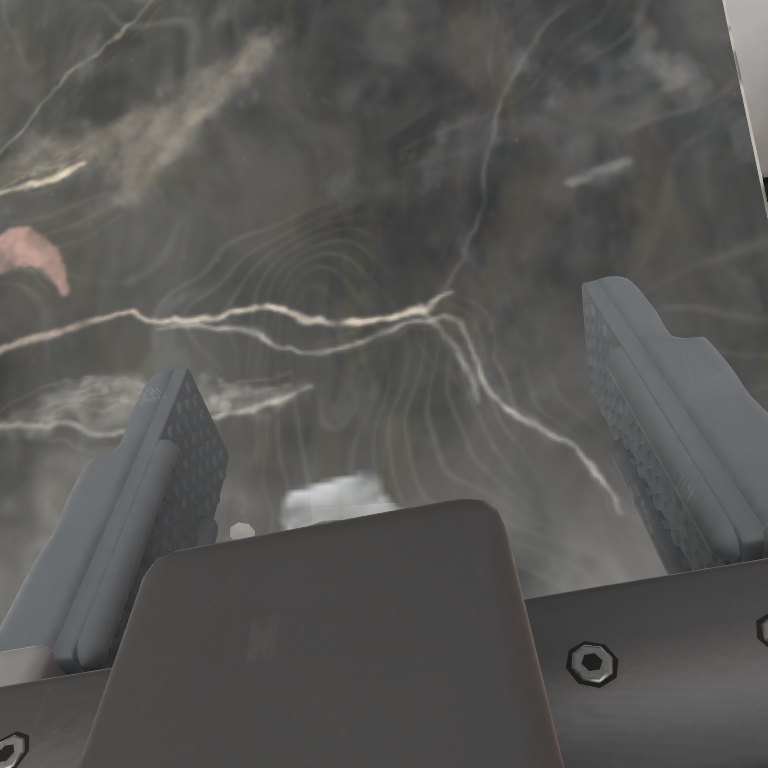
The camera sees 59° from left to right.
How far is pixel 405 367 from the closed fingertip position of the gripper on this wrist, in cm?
13.5

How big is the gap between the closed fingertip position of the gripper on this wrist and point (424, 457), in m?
0.130

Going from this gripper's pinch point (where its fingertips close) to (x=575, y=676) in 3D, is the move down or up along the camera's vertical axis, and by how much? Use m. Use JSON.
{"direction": "down", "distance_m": 0.030}

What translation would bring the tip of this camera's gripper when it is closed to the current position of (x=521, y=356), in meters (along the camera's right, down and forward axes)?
(0.057, -0.010, 0.129)

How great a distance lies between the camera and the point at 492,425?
0.282 m

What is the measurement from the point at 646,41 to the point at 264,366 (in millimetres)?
232

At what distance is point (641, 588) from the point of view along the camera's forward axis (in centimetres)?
7.0

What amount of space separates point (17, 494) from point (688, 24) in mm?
376

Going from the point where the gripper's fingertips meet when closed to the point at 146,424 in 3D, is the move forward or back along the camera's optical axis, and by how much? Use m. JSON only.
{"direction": "back", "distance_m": 0.021}

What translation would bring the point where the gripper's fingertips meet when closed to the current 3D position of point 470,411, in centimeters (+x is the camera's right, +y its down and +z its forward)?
(3.5, 1.4, 12.6)

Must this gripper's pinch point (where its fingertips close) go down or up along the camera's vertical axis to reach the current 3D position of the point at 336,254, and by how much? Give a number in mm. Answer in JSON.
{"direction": "up", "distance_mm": 58}

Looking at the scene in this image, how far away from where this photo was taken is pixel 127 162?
1.111 feet

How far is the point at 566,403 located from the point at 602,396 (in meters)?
0.137

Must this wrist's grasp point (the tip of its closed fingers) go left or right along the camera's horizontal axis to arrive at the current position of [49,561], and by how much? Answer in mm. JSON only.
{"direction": "left", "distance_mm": 56}

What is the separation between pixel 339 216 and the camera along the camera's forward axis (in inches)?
12.38

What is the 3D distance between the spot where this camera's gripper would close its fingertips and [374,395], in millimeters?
134

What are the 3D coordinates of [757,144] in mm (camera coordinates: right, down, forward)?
(492, -316, 887)

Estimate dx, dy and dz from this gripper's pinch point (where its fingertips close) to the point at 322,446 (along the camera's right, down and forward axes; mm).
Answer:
(-28, 29, 132)

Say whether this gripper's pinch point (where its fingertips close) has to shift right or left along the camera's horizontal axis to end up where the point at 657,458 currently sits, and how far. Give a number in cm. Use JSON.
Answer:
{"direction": "right", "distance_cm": 4.0}

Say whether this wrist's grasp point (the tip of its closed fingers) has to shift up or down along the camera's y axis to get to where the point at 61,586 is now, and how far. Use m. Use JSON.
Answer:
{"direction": "down", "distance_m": 0.033}
